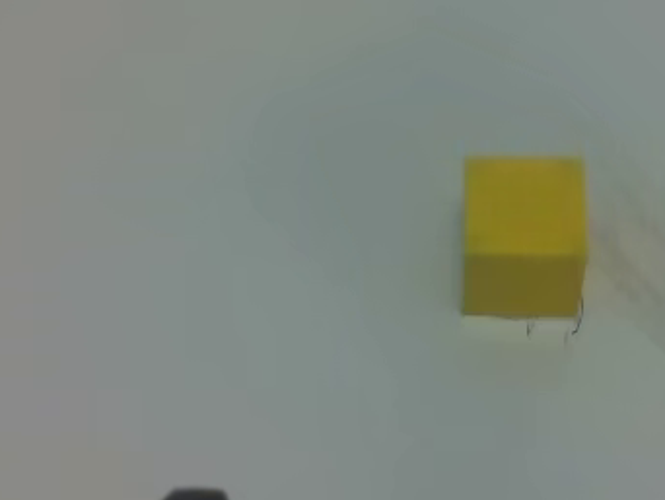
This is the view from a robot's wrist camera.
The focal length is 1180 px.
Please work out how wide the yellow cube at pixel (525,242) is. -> Approximately 3.8 cm.
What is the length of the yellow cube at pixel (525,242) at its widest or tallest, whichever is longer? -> Best guess, 5.3 cm.
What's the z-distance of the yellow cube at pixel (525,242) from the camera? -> 37.4 cm from the camera.
